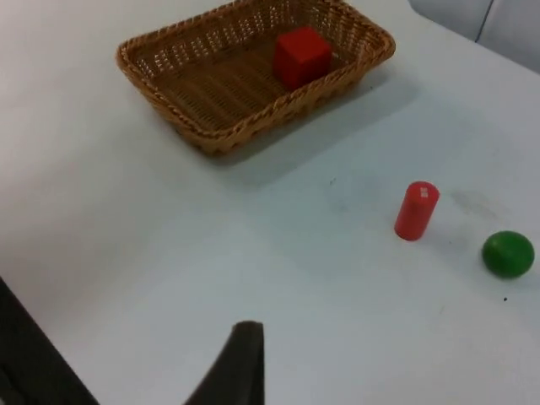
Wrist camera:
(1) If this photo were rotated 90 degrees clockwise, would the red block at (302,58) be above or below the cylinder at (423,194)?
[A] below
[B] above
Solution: B
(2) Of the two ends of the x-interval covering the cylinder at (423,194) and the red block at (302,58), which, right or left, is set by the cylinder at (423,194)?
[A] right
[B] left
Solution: A
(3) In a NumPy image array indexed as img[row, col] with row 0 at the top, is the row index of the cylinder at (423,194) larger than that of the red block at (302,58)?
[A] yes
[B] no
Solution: A
